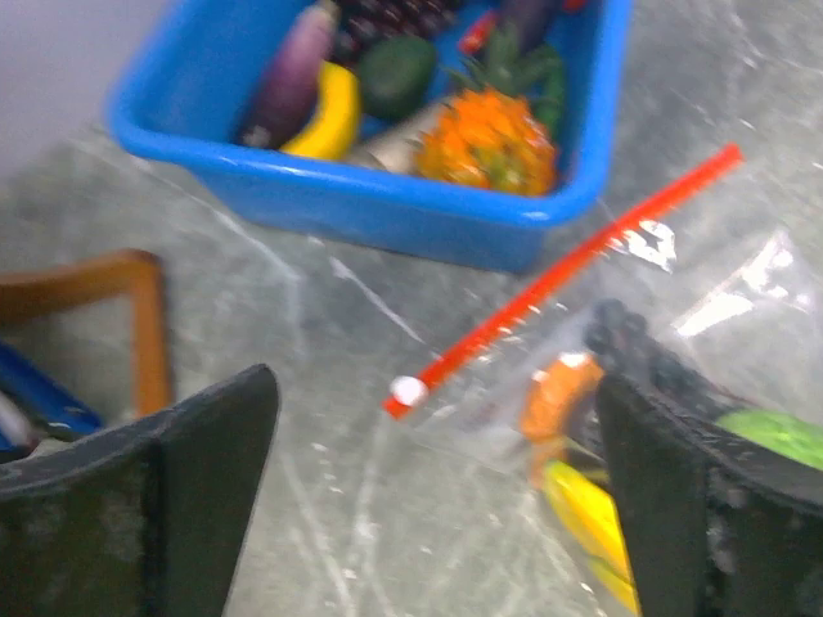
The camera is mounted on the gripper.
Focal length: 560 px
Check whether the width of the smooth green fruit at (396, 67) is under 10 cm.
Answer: yes
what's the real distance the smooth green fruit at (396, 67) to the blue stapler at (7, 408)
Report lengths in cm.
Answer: 36 cm
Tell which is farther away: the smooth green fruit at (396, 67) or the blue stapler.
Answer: the smooth green fruit
